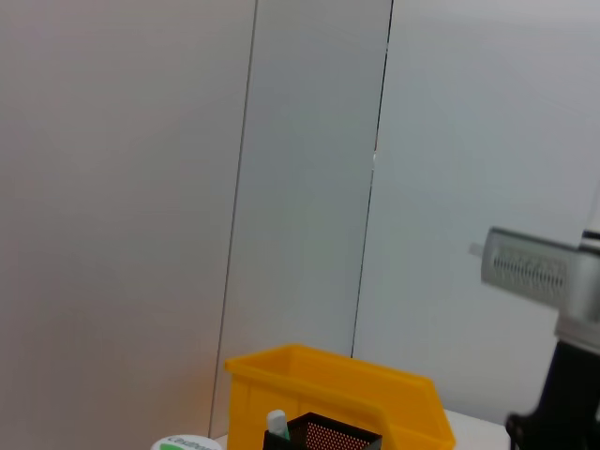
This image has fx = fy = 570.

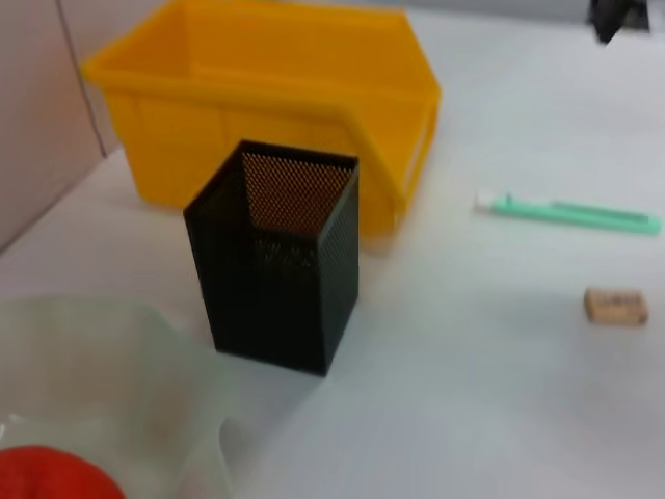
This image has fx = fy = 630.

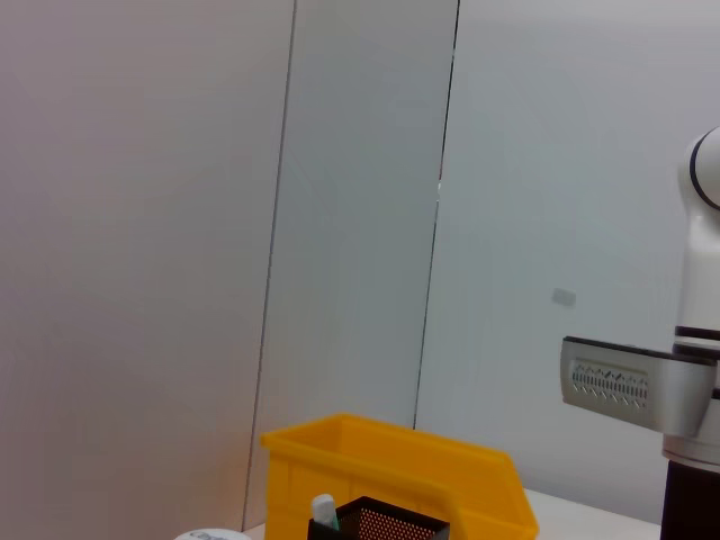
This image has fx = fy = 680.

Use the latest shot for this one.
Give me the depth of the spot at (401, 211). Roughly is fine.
The camera is 0.95 metres from the spot at (401, 211).
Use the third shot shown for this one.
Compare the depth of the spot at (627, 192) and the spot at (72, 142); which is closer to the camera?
The spot at (72, 142) is closest.
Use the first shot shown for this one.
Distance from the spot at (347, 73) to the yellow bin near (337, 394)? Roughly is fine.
roughly 0.55 metres
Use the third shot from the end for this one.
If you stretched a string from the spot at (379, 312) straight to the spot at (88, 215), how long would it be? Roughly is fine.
Roughly 0.66 metres.
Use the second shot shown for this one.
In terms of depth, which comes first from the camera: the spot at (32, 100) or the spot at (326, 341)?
Should be the spot at (326, 341).
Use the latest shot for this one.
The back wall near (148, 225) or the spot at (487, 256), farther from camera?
That's the spot at (487, 256).
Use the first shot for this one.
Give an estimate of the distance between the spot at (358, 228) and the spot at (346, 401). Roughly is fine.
roughly 0.52 metres
